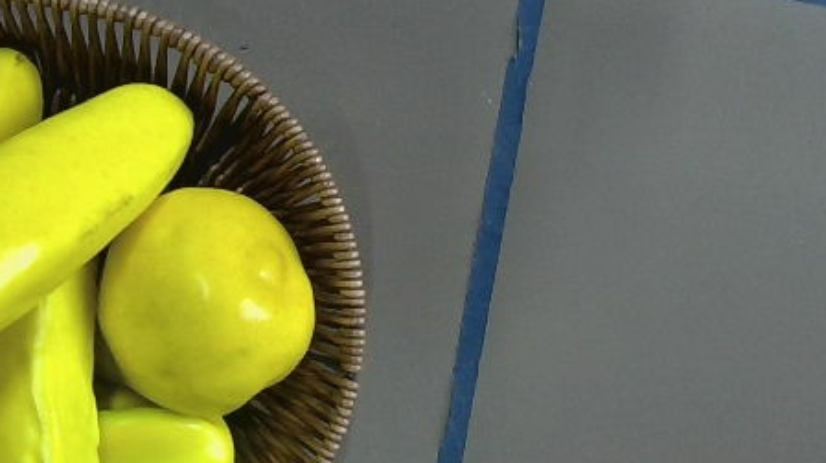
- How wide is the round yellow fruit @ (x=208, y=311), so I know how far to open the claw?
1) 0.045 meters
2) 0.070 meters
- 2
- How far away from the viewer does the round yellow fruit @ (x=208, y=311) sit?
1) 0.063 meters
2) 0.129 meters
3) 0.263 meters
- 3
